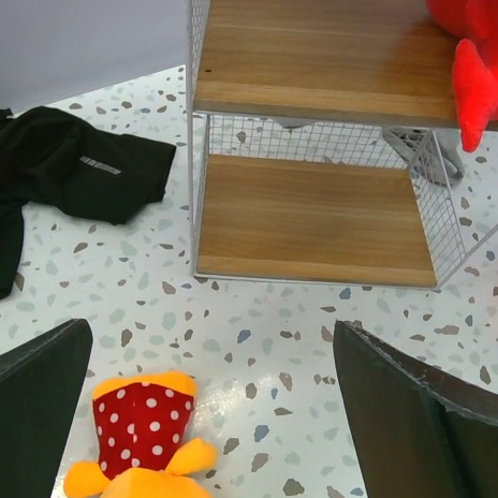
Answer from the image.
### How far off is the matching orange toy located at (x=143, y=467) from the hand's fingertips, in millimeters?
242mm, roughly.

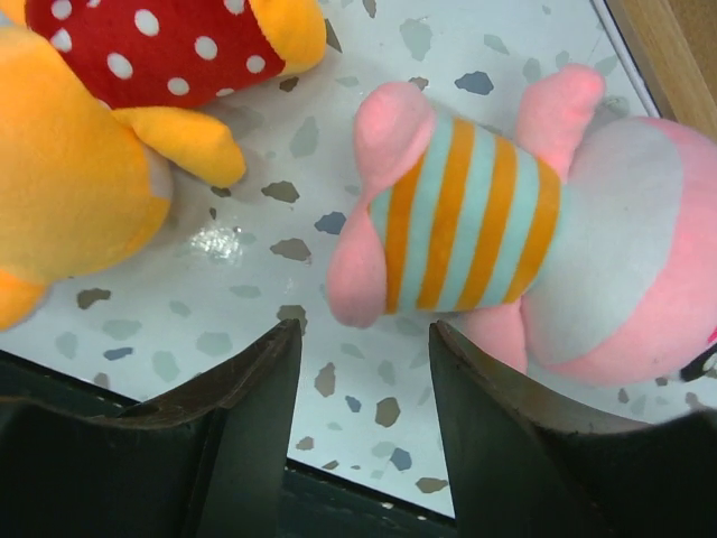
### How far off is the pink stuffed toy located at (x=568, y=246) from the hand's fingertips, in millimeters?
87mm, roughly.

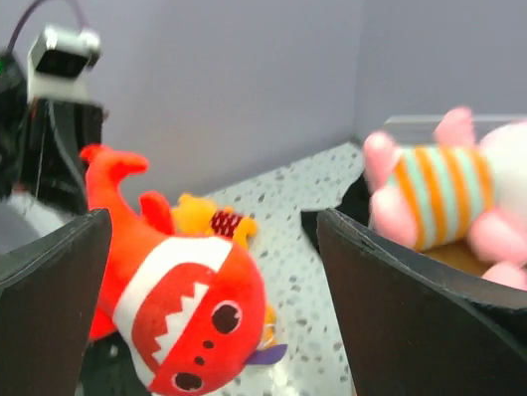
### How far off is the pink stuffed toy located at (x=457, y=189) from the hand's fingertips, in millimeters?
226mm, roughly.

